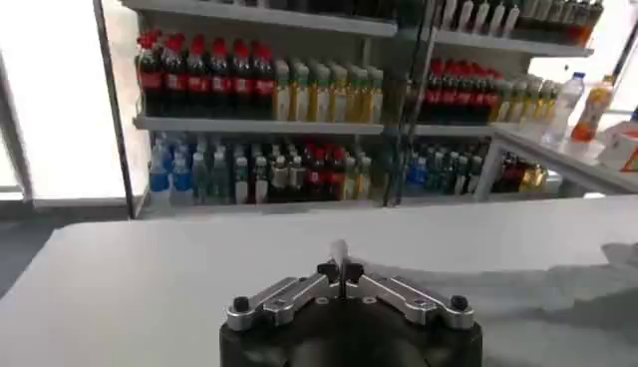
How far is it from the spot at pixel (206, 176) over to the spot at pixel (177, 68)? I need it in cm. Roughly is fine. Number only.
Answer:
37
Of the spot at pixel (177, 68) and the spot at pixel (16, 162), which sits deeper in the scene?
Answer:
spot at pixel (16, 162)
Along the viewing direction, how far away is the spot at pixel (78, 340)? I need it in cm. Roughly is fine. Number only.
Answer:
28
